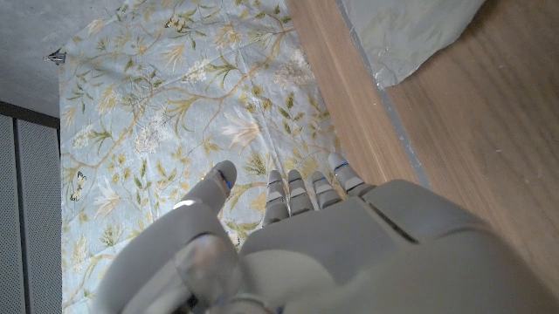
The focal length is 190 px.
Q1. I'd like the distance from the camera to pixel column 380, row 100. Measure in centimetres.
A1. 26.1 cm

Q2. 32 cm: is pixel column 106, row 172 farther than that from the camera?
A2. yes

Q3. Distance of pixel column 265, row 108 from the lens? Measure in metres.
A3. 0.517 m

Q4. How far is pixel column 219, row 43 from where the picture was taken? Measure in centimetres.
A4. 59.8 cm

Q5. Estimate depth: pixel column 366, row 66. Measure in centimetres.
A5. 26.5 cm

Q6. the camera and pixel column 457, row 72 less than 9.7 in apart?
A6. yes

